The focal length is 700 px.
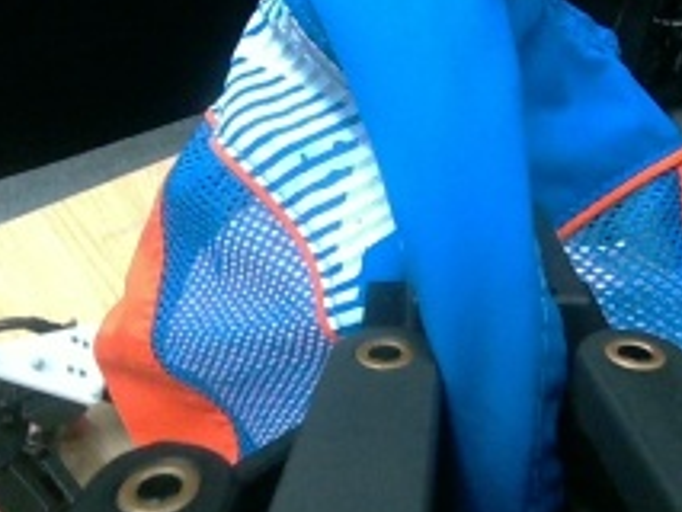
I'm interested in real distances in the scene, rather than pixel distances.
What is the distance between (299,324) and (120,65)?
1.675 metres

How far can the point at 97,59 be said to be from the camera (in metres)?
1.604

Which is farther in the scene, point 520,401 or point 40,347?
point 40,347

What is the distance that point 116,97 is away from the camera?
5.532ft

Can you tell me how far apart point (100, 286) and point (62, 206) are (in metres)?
0.129

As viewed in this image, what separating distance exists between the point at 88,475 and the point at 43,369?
0.462ft

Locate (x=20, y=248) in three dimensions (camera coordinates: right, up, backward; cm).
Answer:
(-29.2, 0.9, -66.3)

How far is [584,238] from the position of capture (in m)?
0.116

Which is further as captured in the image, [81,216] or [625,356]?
[81,216]

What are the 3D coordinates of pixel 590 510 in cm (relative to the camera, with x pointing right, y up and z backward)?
(2.7, -2.7, -7.5)

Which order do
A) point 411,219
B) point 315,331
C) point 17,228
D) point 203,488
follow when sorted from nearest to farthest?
point 203,488
point 411,219
point 315,331
point 17,228

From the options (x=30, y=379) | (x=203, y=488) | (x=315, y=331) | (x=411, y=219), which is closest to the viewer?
(x=203, y=488)

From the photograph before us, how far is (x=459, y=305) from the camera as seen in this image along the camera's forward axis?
0.080 m

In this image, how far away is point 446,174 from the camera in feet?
0.279

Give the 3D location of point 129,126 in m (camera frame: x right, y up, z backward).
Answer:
(-0.520, 0.325, -1.755)

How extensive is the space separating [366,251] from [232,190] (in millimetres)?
33

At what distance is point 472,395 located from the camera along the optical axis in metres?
0.078

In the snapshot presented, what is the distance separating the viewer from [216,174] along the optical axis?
5.22 inches

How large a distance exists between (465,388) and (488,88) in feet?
0.125

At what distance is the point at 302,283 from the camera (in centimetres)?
11.6

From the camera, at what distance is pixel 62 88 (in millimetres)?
1604

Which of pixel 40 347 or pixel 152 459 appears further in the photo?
pixel 40 347

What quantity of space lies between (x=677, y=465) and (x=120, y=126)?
180.9 cm
